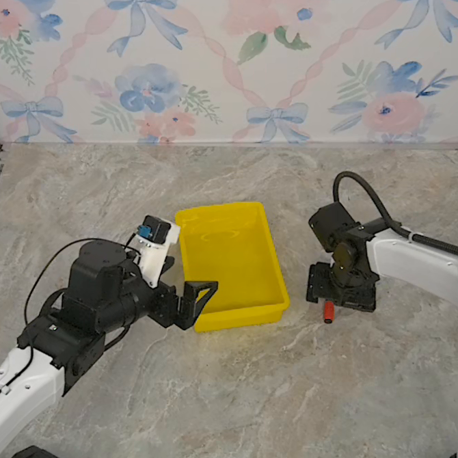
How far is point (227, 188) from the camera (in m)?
1.148
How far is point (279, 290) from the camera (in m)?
0.908
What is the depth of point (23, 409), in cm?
51.1
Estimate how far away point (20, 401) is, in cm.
51.2
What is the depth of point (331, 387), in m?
0.876
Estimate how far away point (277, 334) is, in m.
0.933
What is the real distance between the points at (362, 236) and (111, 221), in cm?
56.6
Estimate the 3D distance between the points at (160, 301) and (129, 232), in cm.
39.3
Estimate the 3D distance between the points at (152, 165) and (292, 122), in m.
0.347
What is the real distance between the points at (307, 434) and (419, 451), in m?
0.176
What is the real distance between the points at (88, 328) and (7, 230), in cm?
54.6
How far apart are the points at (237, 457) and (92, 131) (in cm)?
78.2
